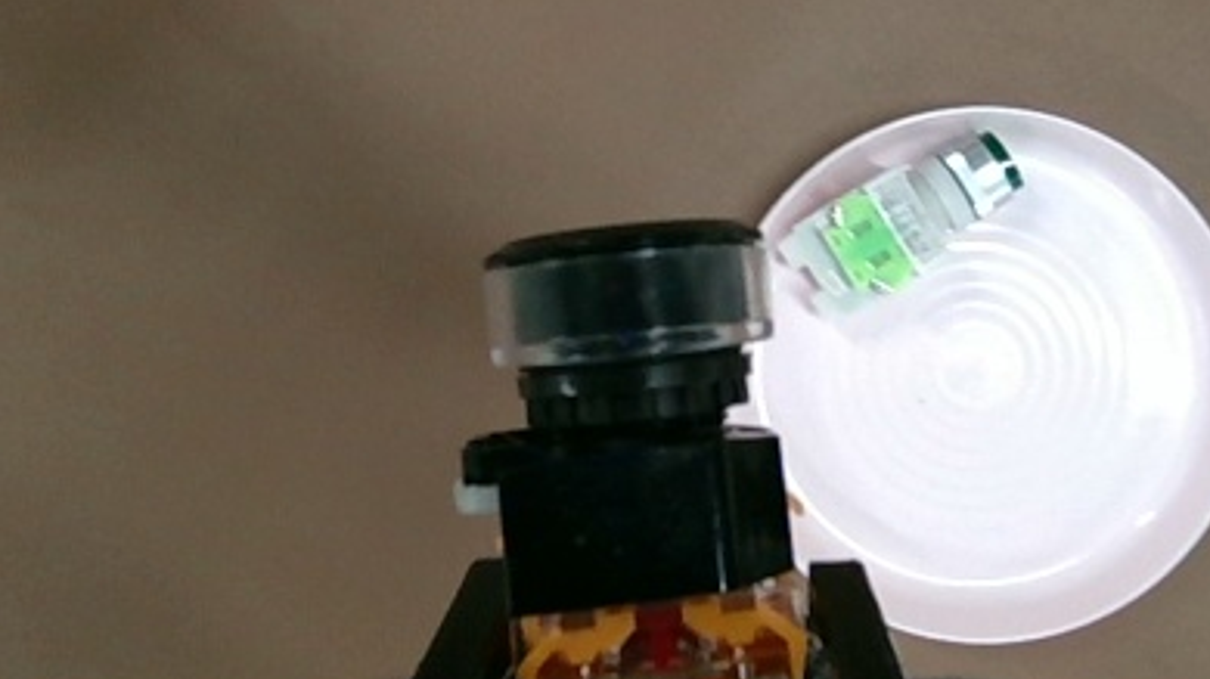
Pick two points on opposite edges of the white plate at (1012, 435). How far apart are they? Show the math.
Real span ≈ 18.4 cm
Opposite edges: (1003, 110), (1003, 640)
Apparent span = 640 - 110 = 530 px
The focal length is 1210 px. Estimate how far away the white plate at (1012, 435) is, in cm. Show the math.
Depth = focal length * real span / apparent span = 1210 * 18.4 / 530 = 42.0 cm
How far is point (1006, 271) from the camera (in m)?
0.43
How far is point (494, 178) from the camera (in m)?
0.43
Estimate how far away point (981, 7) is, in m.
0.43
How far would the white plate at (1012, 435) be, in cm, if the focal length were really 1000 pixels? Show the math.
Depth = focal length * real span / apparent span = 1000 * 18.4 / 530 = 34.7 cm
